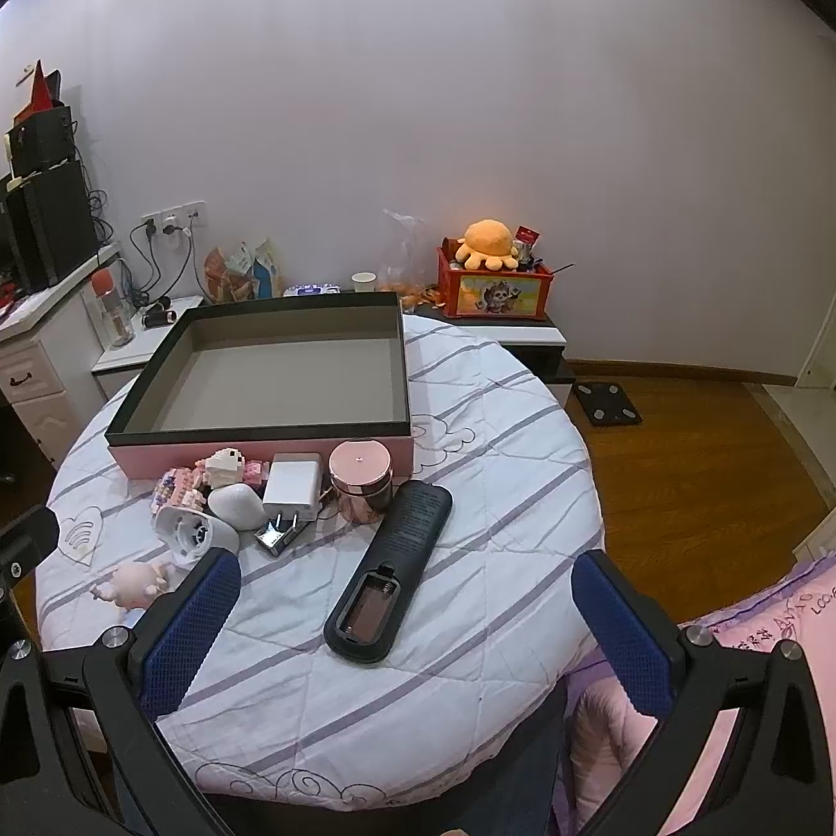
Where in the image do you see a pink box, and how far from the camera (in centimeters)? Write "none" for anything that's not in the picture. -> <283, 443>, 28.7 cm
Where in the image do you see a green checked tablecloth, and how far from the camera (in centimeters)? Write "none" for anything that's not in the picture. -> none
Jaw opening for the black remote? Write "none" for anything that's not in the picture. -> 4.1 cm.
